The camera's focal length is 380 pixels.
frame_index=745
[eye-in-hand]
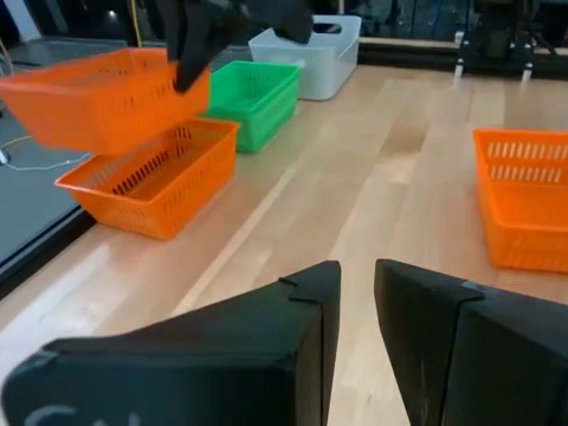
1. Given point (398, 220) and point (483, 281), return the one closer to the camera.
point (483, 281)
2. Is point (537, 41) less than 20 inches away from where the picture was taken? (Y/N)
N
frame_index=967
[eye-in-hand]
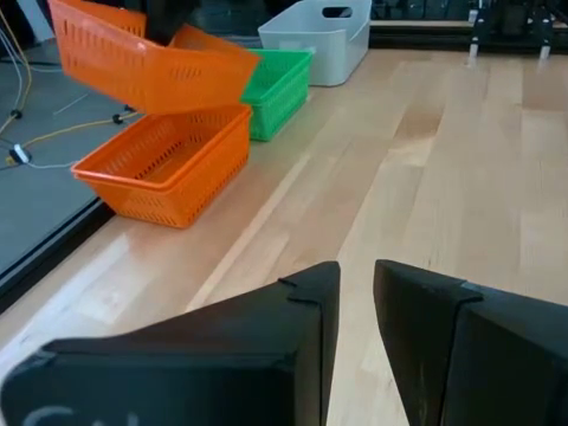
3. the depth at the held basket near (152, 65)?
~12.4 inches
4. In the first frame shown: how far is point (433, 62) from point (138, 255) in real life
~24.0 inches
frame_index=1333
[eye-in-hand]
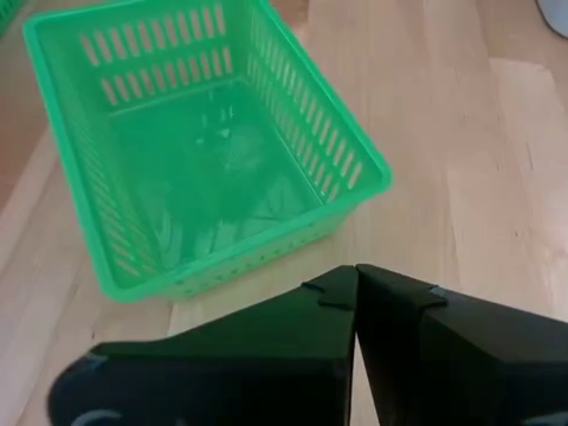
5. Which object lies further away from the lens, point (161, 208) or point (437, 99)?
point (437, 99)
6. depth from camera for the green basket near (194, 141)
~9.6 inches
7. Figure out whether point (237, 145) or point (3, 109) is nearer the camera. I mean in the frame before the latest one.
point (237, 145)
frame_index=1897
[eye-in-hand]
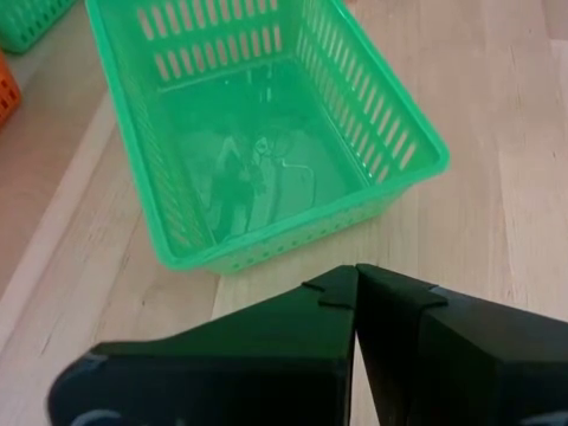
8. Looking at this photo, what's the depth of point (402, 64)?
~11.1 inches
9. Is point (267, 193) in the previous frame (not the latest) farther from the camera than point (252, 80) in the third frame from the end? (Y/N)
N
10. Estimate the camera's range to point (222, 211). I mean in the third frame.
~8.7 inches
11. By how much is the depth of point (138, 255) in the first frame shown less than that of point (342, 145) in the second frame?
3.8 inches
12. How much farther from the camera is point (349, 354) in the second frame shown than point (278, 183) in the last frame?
1.9 inches
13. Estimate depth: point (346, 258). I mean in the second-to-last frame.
~8.3 inches
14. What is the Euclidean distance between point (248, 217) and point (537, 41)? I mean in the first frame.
~25.5 inches
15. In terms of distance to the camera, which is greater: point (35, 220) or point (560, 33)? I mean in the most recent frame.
point (560, 33)
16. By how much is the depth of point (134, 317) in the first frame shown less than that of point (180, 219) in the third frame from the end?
2.1 inches
